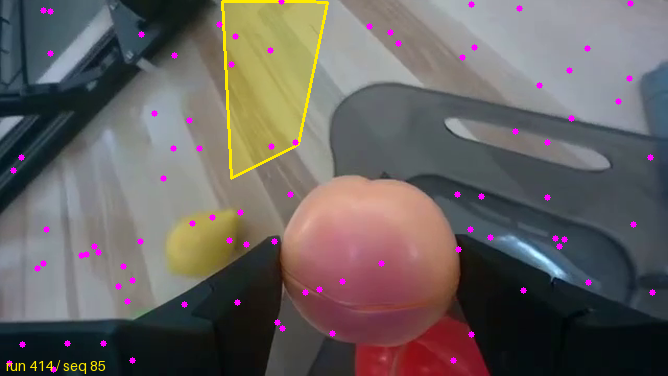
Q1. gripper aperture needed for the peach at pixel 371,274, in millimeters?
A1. ~48 millimetres

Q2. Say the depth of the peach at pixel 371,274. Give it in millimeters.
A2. ~83 millimetres

